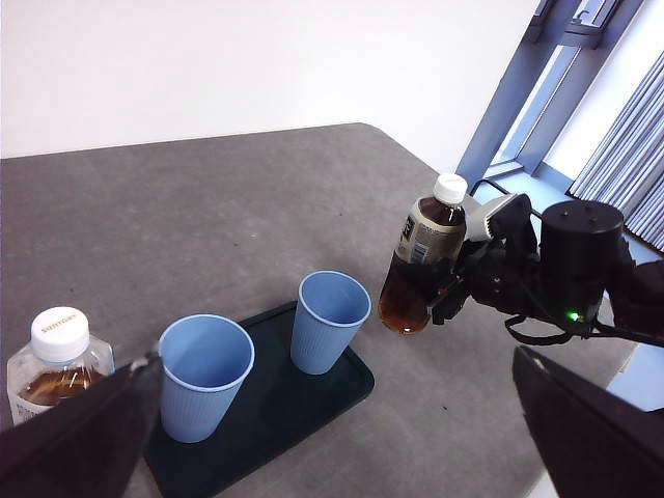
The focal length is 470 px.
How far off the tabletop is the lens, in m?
0.468 meters.
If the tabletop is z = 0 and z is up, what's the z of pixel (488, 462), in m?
0.000 meters.
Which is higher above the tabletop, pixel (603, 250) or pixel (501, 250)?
Pixel (603, 250).
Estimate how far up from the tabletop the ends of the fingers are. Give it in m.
0.373 meters.
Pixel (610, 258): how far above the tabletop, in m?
0.291 meters.
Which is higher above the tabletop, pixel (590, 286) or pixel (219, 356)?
Pixel (590, 286).
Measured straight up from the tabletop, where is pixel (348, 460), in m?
0.000 meters.
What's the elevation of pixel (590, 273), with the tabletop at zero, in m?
0.273 meters.
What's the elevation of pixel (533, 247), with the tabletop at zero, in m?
0.245 meters.
